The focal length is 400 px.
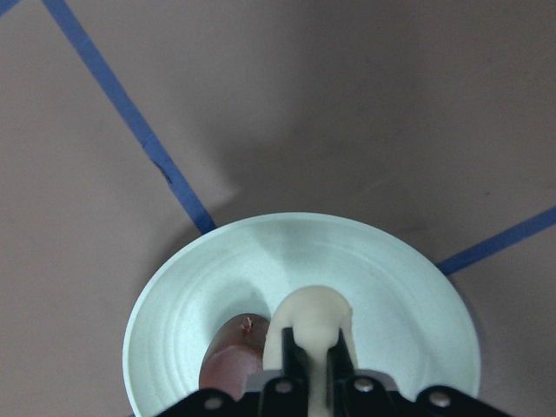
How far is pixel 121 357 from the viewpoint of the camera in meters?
0.257

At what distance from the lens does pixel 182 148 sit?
21.5 centimetres

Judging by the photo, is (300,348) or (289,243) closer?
(300,348)

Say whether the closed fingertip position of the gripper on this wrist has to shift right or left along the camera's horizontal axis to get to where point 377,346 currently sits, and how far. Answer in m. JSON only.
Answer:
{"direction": "right", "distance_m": 0.045}

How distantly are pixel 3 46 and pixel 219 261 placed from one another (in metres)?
0.158

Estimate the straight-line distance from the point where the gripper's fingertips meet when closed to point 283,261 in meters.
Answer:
0.072

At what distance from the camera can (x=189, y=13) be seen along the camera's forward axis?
0.195 m

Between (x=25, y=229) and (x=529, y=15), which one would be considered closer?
(x=529, y=15)

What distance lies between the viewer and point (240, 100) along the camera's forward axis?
20.6 cm

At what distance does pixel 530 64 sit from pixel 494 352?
164 millimetres

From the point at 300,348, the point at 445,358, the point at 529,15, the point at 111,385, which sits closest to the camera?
the point at 300,348

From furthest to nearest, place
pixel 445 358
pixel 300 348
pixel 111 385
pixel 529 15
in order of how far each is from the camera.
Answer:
pixel 111 385
pixel 445 358
pixel 529 15
pixel 300 348

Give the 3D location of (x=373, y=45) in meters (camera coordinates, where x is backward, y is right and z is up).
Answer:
(-0.195, 0.045, 0.079)

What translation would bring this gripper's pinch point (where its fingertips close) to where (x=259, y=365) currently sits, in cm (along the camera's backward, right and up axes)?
(-4.6, -2.3, -2.2)

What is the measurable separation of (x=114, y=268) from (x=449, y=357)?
0.660ft

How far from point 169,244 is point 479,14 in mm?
199

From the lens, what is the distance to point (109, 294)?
24.4cm

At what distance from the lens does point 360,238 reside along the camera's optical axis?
207 mm

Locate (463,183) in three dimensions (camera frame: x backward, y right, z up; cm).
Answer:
(-21.3, 9.6, 1.3)

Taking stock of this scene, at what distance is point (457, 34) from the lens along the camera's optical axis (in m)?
0.192

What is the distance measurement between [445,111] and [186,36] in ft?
0.442

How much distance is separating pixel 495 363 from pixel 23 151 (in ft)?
0.990

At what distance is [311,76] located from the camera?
0.201 m

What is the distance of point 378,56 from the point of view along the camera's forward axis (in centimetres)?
19.7

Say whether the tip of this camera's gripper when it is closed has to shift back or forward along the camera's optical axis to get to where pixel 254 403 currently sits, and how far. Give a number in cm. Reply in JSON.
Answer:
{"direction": "back", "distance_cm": 4.8}

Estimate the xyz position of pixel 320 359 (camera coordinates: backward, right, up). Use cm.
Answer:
(-13.7, 1.3, -5.2)

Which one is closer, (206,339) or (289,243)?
(289,243)
